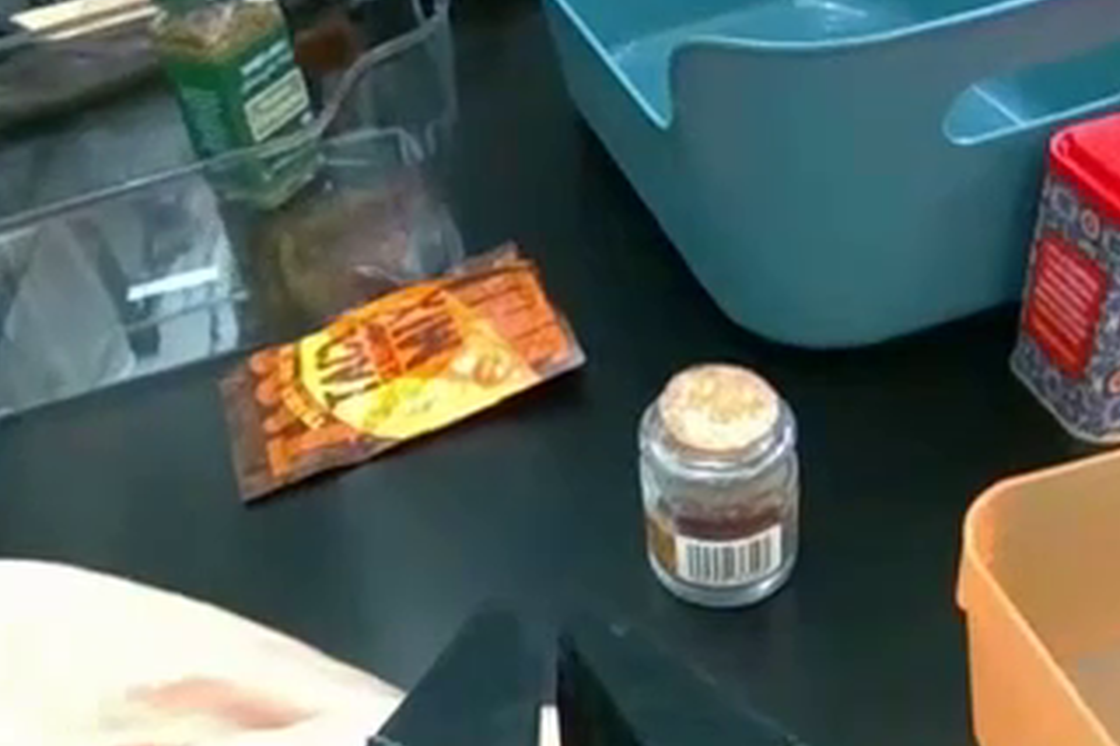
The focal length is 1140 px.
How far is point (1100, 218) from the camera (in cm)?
28.9
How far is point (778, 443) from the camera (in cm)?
28.2
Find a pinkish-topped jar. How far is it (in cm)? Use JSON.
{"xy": [719, 478], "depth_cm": 28.1}
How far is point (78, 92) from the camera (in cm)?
61.1
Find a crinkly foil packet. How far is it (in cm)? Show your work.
Pixel: (404, 365)
Edges: (232, 433), (554, 305)
Size in pixels = √((554 - 232)² + (433 - 305)²) = 347 px
True size ≈ 12.2 cm
Distance from the camera = focal length × true size / size in pixels = 1140 × 12.2 / 347 = 40.1 cm
